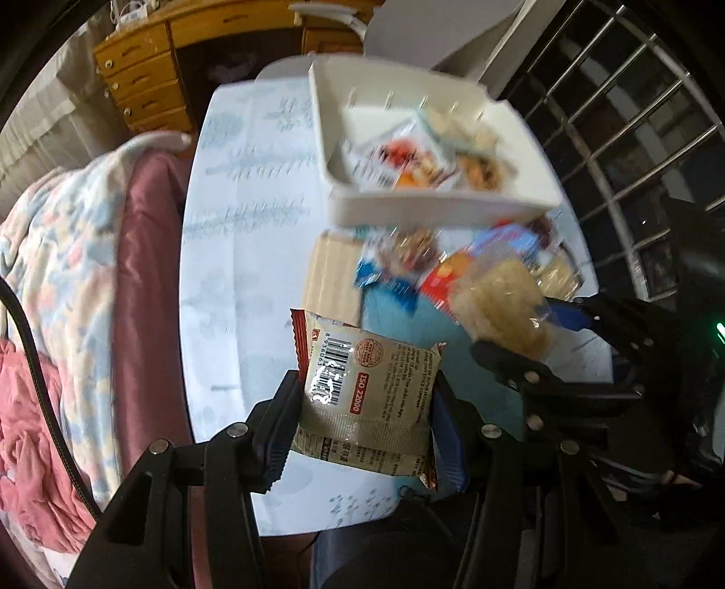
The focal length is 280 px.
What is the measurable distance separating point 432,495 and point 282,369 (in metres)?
0.224

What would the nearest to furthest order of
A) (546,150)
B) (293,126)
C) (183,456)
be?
(183,456)
(293,126)
(546,150)

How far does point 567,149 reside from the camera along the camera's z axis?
0.480 meters

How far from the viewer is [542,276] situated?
0.333 meters

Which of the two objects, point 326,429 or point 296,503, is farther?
point 296,503

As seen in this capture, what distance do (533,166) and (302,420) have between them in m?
0.441

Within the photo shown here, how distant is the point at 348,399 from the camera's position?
95mm

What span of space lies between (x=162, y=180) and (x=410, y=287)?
58.2 cm

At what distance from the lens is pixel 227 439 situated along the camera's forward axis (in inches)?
2.62

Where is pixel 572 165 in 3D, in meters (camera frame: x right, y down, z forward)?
(0.533, -0.358, 0.484)

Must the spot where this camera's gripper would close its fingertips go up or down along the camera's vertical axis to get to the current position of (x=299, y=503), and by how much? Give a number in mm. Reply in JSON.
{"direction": "down", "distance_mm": 172}

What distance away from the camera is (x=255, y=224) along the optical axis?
295 millimetres

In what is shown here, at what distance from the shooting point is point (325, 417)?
0.311ft

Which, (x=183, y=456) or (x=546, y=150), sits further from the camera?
(x=546, y=150)

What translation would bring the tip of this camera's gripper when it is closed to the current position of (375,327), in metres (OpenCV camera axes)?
(0.016, -0.014, 0.165)

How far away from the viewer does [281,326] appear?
278 millimetres

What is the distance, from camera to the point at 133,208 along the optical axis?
0.390 meters

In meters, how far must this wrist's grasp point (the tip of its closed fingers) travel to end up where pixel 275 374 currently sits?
0.163

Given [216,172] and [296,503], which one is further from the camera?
[216,172]

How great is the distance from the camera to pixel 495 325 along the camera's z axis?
6.02 inches

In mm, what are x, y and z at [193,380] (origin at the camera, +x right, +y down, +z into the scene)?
(-175, 76, 247)

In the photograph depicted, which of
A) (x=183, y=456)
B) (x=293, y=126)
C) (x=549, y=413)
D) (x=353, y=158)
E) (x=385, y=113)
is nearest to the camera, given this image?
(x=183, y=456)

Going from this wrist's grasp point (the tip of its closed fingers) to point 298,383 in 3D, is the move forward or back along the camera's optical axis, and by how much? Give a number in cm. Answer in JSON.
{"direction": "back", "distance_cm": 3.4}

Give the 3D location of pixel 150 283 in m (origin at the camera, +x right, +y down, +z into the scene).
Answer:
(-0.417, -0.047, 0.436)

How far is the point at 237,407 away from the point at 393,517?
0.701 feet

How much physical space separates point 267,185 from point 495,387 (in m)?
0.376

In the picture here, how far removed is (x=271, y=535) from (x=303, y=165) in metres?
0.450
